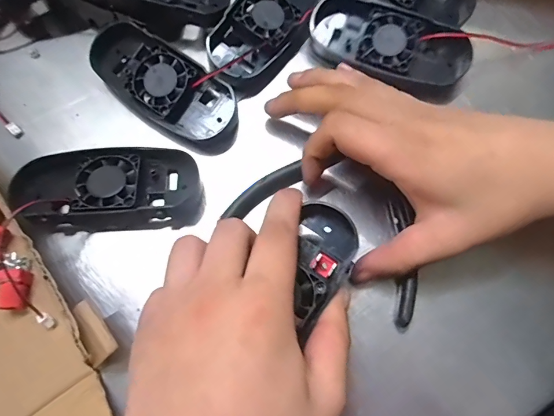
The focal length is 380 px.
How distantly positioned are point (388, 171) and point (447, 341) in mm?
235

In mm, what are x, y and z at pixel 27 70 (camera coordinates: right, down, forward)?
(-200, -110, 303)

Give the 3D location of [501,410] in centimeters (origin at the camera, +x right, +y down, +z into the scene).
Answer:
(20.2, 18.2, 33.9)

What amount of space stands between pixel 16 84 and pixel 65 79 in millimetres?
37

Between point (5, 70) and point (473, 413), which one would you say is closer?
point (5, 70)

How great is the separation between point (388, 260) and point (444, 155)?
6.6 centimetres

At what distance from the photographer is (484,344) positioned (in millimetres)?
352

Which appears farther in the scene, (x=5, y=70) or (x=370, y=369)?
(x=370, y=369)

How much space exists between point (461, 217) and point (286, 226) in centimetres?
9.3

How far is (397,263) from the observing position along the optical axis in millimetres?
218

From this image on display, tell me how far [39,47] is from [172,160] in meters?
0.166

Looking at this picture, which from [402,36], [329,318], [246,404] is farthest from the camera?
[402,36]

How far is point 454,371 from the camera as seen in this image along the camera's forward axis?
35.7cm

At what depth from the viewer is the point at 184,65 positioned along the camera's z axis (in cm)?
26.0

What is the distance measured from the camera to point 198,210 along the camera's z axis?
0.257 m

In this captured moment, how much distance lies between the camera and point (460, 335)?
359 millimetres

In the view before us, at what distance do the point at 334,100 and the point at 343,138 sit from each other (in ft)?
0.096

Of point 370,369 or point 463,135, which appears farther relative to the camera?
point 370,369

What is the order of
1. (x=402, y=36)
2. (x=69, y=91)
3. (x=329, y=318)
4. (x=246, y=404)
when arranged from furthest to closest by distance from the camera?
(x=69, y=91) → (x=402, y=36) → (x=329, y=318) → (x=246, y=404)

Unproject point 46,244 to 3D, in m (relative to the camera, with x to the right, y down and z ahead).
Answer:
(-0.146, 0.023, 0.239)

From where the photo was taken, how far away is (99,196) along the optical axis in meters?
0.235

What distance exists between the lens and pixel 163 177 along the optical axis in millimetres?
252

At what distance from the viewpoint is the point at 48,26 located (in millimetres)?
332
